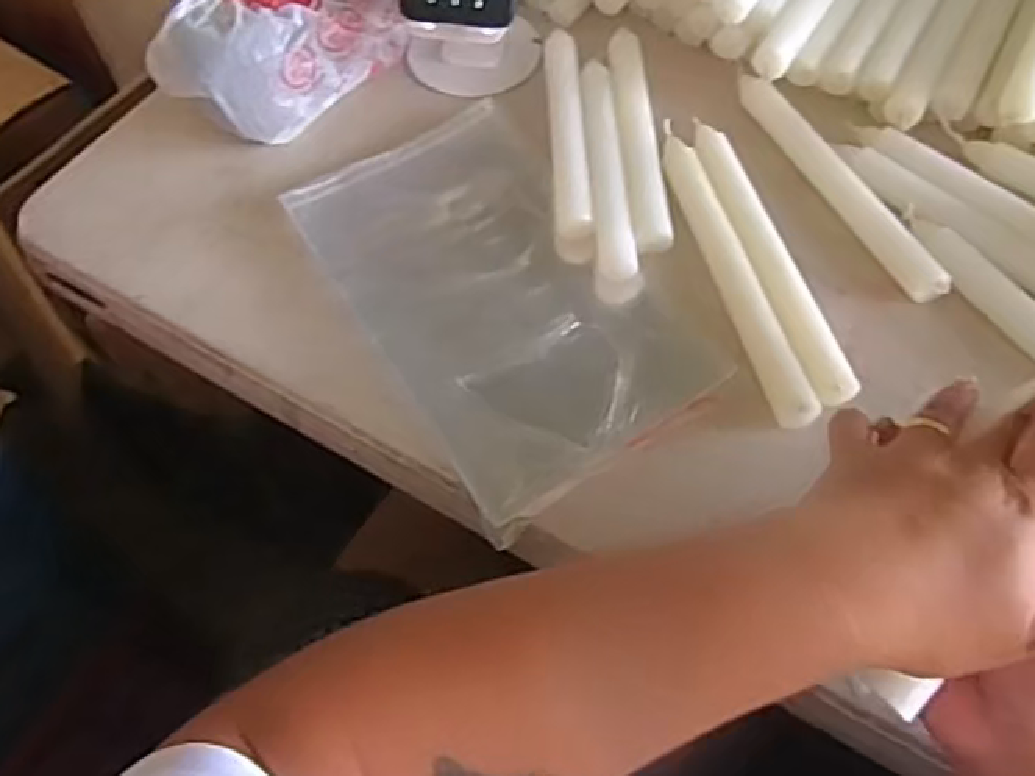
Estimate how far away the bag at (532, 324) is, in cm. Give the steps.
Edges: (404, 144), (614, 459)
Actual span ≈ 21.6 cm
Span in the image = √((614 − 404)² + (459 − 144)²) = 379 px
Focal length ≈ 890 px
Depth = focal length × actual span ÷ span in the image = 890 × 21.6 ÷ 379 = 50.7 cm
